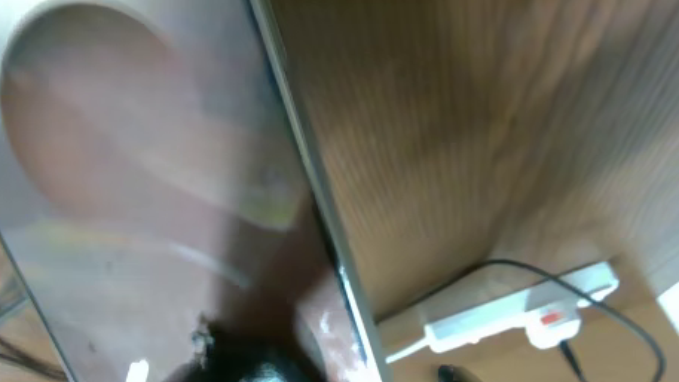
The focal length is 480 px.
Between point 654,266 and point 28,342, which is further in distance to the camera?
point 654,266

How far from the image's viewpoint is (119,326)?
0.345ft

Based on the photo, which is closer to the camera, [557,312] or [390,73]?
[390,73]

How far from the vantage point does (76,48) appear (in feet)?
0.280

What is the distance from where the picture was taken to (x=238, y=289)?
9.4 cm

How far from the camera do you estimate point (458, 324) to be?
0.510 metres

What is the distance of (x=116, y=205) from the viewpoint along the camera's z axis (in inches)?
3.77

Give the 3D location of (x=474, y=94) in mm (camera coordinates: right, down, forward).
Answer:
(55, -39, 199)

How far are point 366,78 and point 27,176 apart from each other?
0.112 metres

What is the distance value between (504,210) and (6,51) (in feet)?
0.921

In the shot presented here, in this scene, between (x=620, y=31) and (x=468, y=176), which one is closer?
(x=620, y=31)

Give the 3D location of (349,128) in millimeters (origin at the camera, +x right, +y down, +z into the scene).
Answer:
(4, -25, 196)

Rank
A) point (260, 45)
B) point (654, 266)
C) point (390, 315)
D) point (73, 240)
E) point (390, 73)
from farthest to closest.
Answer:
1. point (654, 266)
2. point (390, 315)
3. point (390, 73)
4. point (73, 240)
5. point (260, 45)

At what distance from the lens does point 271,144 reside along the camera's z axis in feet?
0.275

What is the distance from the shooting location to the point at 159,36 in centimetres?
8.2

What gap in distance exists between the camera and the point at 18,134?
94 mm

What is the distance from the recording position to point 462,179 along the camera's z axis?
10.19 inches

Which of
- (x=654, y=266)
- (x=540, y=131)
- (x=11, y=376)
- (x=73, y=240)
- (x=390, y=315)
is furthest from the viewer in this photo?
(x=654, y=266)

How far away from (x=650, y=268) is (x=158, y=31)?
693 millimetres

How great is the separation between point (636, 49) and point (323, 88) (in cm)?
13.5

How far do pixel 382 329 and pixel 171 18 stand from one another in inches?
17.50

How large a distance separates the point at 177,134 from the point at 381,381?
6.2cm

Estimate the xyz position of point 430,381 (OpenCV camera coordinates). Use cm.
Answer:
(17.1, 35.9, 88.9)
